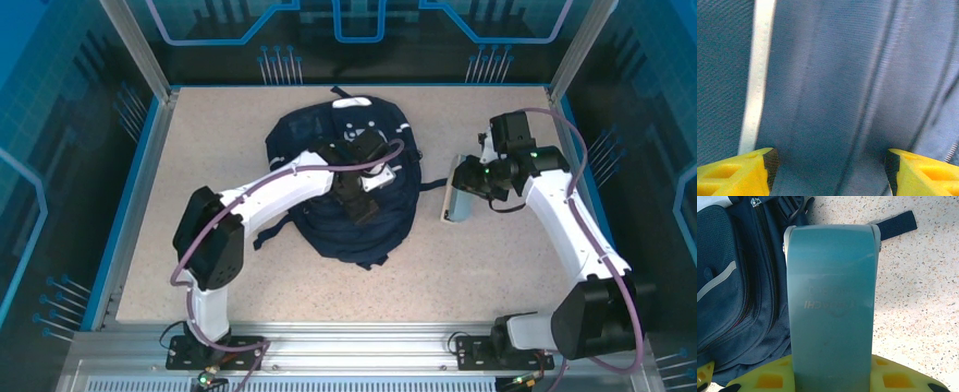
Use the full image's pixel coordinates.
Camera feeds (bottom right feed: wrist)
Prompt: The spot at pixel <913, 199> or the spot at pixel <769, 372>: which one is nearer the camera?
Response: the spot at pixel <769, 372>

Prompt: What's the camera depth reading for the dark strap at <896, 224>?
Response: 228mm

Prompt: What's the camera's distance to the zip at <774, 278>?
Response: 217mm

Prompt: Distance of the dark strap at <896, 224> relative to the zip at <774, 278>?
Response: 169mm

Prompt: Depth to the spot at pixel <889, 373>, please.
Response: 69mm

Prompt: Tell me the distance between the camera and the spot at pixel <725, 376>.
Response: 257mm

Prompt: Let me know the depth of the spot at pixel <812, 227>.
Response: 68mm

Prompt: What's the depth of the spot at pixel <850, 355> in this frame?
Response: 68mm

